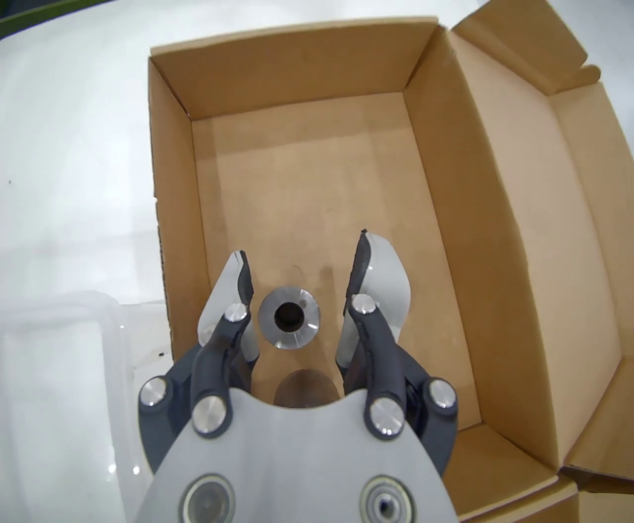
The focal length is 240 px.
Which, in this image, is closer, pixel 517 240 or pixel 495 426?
pixel 517 240

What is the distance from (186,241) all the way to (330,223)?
11.0 centimetres

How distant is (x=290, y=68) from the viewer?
0.18 meters

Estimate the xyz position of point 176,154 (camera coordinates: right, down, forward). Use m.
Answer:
(-0.098, -0.068, 0.170)

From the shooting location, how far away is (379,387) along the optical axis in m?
0.06

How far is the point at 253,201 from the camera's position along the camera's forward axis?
7.91 inches

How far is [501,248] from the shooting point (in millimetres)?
149

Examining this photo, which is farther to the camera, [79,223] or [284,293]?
[79,223]

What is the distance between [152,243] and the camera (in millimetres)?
196

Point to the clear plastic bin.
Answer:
(49, 346)

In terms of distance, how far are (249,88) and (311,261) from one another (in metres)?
0.15

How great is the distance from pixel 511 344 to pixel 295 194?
193mm

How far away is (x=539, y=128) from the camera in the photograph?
19.3 cm

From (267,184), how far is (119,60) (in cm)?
20.4

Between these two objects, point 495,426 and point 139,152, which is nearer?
point 495,426

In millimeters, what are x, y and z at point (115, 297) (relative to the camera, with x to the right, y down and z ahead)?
(-159, 41, 188)

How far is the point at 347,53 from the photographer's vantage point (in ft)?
0.56

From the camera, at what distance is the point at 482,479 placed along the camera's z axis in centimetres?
13.2
